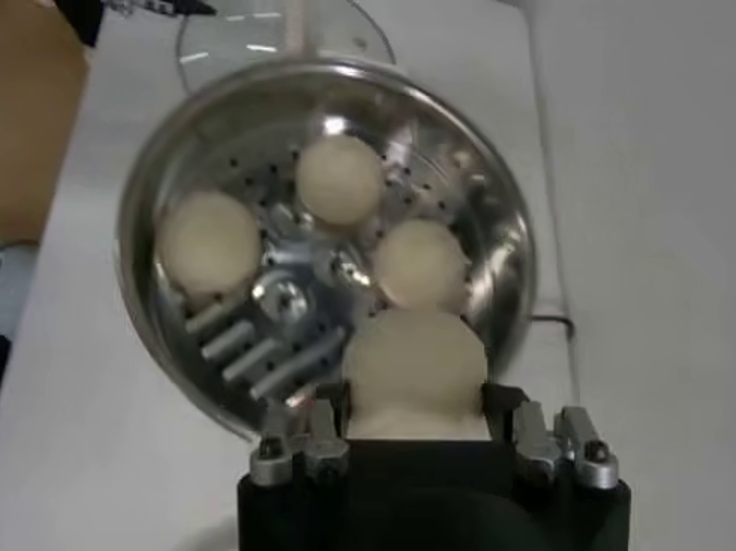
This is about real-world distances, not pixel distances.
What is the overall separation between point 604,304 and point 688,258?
0.12 meters

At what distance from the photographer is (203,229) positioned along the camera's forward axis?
374mm

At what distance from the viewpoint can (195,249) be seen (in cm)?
36.9

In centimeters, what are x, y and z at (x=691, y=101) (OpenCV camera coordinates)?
(30.5, -16.4, 45.0)

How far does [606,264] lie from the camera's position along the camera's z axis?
55.2 centimetres

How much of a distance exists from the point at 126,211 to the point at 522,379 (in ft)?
1.47

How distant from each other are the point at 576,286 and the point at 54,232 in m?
0.59

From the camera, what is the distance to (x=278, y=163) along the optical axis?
44.0 cm

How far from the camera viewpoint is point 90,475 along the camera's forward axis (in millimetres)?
454

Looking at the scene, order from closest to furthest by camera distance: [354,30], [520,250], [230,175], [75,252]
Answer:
[520,250] < [230,175] < [75,252] < [354,30]

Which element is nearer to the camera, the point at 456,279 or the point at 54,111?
the point at 456,279

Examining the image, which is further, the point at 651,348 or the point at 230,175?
the point at 651,348

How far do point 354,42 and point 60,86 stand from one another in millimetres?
1150

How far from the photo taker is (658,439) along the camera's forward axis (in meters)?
0.46

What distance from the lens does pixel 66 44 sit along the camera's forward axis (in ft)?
4.90

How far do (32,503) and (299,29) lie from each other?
563mm

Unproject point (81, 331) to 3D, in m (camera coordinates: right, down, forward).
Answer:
(-0.279, 0.055, 0.497)

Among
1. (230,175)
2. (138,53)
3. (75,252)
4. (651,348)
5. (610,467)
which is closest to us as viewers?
(610,467)

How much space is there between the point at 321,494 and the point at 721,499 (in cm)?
40.8

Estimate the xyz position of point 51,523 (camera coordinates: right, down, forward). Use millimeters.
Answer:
(-271, 213, 436)

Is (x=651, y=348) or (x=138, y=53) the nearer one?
(x=651, y=348)

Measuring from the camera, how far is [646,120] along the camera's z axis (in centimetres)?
50.7

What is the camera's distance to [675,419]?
17.25 inches
